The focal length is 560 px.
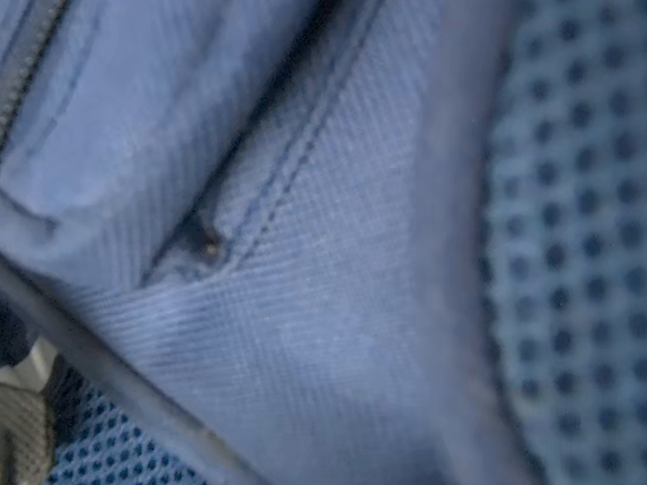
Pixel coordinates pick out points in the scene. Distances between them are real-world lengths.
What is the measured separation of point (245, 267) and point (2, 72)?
45 millimetres

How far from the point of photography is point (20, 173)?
0.075 m

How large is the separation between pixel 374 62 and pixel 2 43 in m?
0.054

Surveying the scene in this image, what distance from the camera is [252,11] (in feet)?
0.181

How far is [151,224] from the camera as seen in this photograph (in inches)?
2.58

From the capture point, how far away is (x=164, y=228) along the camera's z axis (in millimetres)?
66

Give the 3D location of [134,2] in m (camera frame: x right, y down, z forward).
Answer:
(-0.022, -0.026, 0.063)

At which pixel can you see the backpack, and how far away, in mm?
(373, 242), 57 mm

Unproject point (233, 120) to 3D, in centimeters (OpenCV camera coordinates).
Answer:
(-1.0, -1.2, 6.0)

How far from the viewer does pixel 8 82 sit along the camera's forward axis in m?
0.075

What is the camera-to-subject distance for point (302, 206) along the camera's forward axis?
0.060 metres

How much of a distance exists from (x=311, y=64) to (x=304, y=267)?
2.0 cm

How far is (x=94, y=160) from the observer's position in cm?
6.7

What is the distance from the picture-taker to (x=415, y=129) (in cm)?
5.4

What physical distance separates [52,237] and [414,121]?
0.049 m
